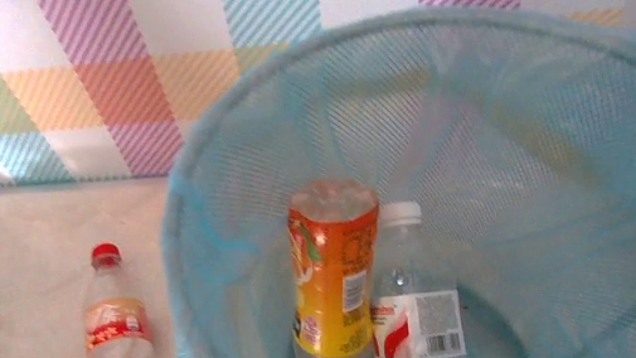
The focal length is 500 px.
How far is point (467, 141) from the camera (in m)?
0.343
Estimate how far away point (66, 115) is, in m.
0.583
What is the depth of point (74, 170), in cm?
66.7
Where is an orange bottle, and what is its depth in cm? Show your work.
Location: (333, 270)
Opposite edges: (295, 293), (369, 293)
Apparent size = 369 − 295 = 74 px
Real size ≈ 5.1 cm
Depth = focal length × real size ÷ apparent size = 500 × 5.1 ÷ 74 = 34.5 cm
